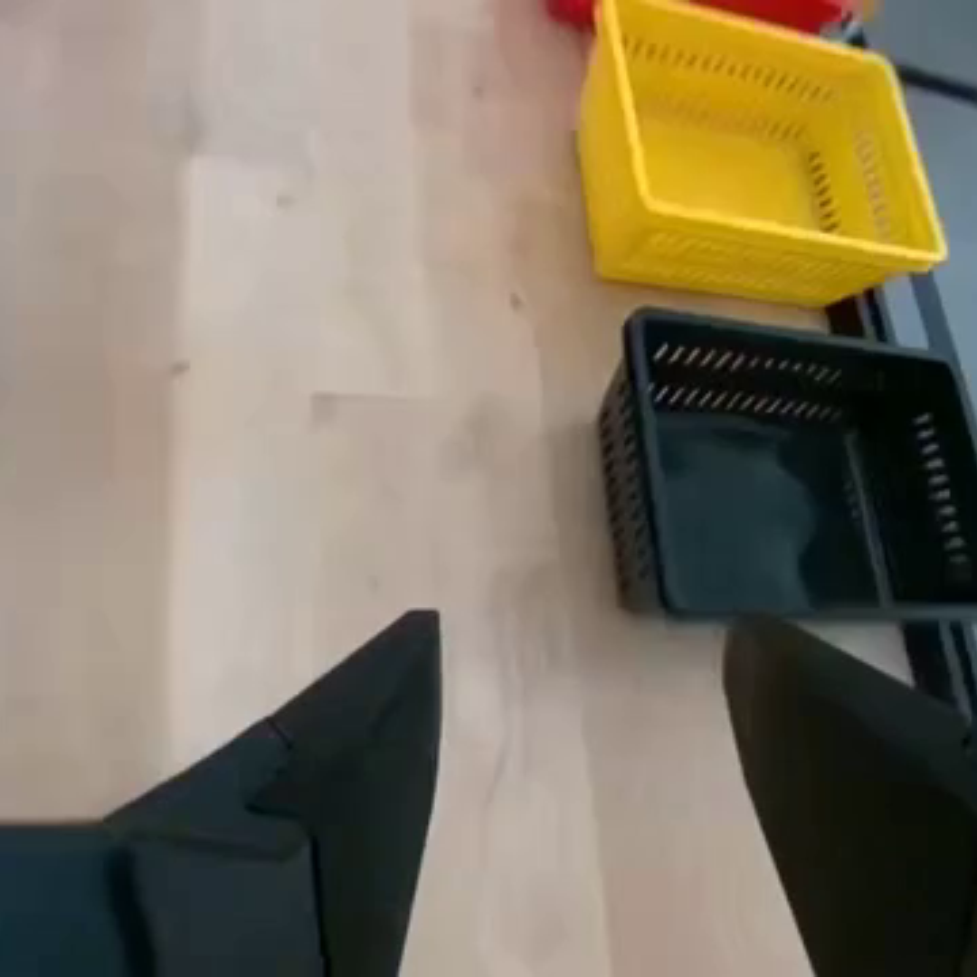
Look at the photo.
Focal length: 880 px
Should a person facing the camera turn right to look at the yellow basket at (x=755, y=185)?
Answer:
No.
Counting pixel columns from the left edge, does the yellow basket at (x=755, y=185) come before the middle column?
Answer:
No.
